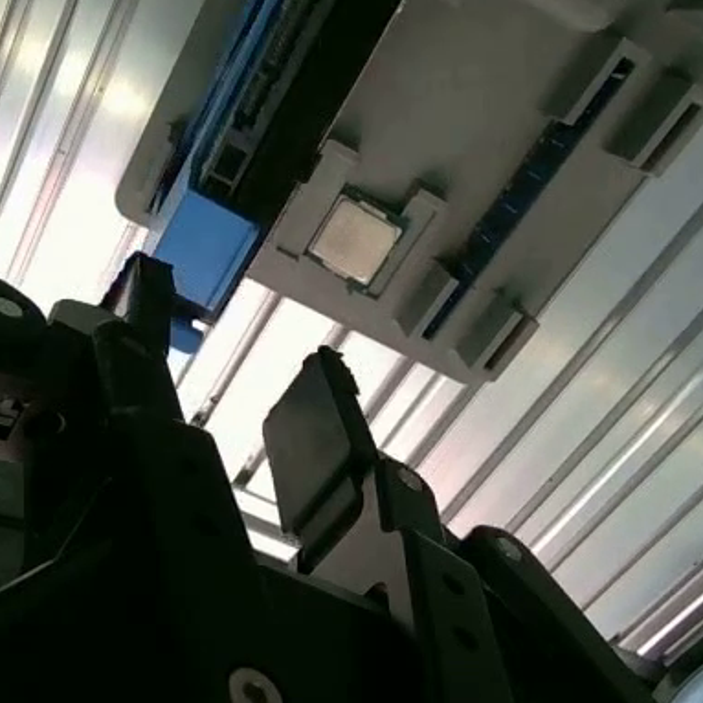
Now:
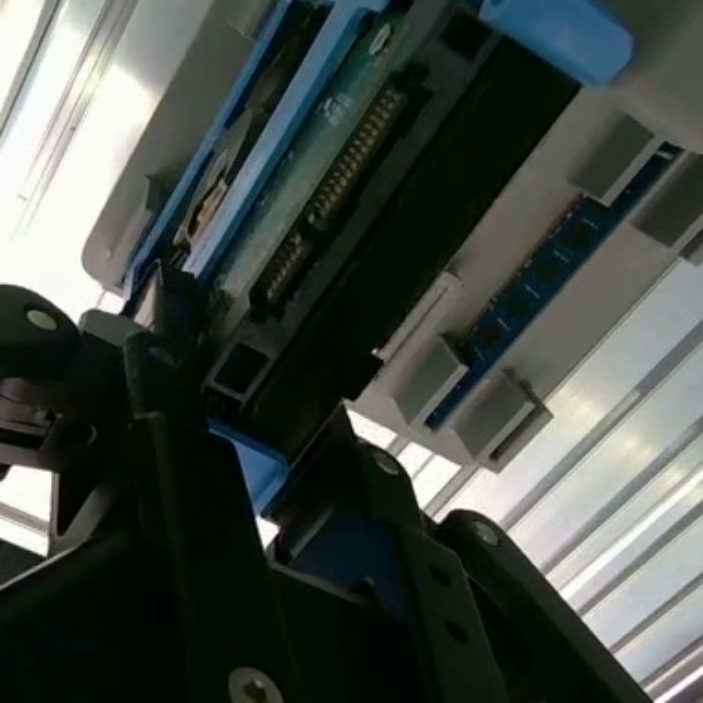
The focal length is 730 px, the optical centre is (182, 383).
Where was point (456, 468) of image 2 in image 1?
[458, 388]
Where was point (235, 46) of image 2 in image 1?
[237, 6]
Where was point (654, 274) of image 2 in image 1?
[628, 191]
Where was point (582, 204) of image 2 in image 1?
[553, 129]
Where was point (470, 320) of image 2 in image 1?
[461, 242]
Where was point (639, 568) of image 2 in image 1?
[643, 481]
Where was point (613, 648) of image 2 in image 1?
[626, 565]
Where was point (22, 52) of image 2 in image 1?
[57, 23]
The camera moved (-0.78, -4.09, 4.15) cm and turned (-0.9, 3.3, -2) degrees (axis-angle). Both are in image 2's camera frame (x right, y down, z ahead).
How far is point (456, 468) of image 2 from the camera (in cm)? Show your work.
Same point in image 1: (458, 388)
Lens distortion: small
Without the rotation = (458, 388) rotated by (0.9, -3.3, 2) degrees = (411, 385)
Shift in y = 385 - 468 = -83 px
Pixels from centre = 385 - 383 = 2 px
Depth = (focal length × move down - pixels from centre × move ahead) / shift = (730 × (-4.09) - 2 × 4.15) / (-83) = (-2985.7 - 8.3) / (-83) = -2994 / (-83) = 36.1 cm
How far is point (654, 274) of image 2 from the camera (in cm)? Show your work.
Same point in image 1: (628, 191)
Lens distortion: small
Without the rotation = (628, 191) rotated by (0.9, -3.3, 2) degrees = (580, 200)
Shift in x = 580 - 654 = -74 px
Pixels from centre = 580 - 182 = 398 px
Depth = (focal length × move right - pixels from centre × move ahead) / shift = (730 × (-0.78) - 398 × 4.15) / (-74) = (-569.4 - 1651.7) / (-74) = -2221.1 / (-74) = 30.0 cm
